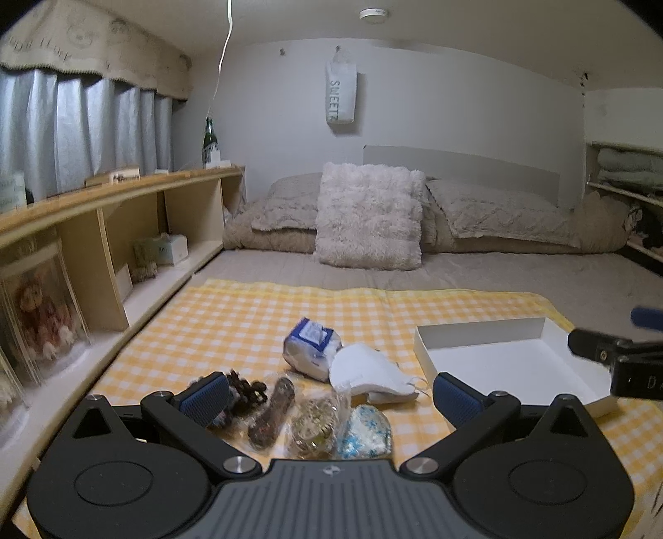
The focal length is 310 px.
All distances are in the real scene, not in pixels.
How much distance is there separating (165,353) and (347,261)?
0.647 metres

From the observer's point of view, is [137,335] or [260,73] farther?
[260,73]

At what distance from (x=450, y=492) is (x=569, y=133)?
2.071 metres

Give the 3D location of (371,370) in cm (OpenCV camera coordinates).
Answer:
(6.1, 10.1, 45.8)

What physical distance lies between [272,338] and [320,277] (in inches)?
14.16

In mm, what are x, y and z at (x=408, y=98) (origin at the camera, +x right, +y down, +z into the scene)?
(366, -973, 1202)

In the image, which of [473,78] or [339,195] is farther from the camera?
[473,78]

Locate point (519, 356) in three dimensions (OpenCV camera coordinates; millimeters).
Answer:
(370, 104, 523)

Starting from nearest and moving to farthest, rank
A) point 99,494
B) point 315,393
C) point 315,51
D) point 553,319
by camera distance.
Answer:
point 99,494 < point 315,393 < point 553,319 < point 315,51

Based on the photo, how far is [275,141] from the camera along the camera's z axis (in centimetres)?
130.1

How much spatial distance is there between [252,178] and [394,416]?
132.1 centimetres

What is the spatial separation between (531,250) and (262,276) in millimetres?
1095

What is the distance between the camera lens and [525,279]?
895 mm

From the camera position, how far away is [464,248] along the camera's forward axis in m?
1.133

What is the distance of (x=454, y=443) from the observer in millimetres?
68

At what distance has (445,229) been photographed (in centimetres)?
112.7

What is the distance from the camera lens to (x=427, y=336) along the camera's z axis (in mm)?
561

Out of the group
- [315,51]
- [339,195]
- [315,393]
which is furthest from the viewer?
[315,51]

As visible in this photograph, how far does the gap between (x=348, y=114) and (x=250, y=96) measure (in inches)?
19.13

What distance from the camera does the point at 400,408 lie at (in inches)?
16.84

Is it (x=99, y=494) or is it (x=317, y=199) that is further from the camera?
(x=317, y=199)

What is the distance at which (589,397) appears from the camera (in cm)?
38.1

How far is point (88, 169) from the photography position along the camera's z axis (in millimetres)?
656
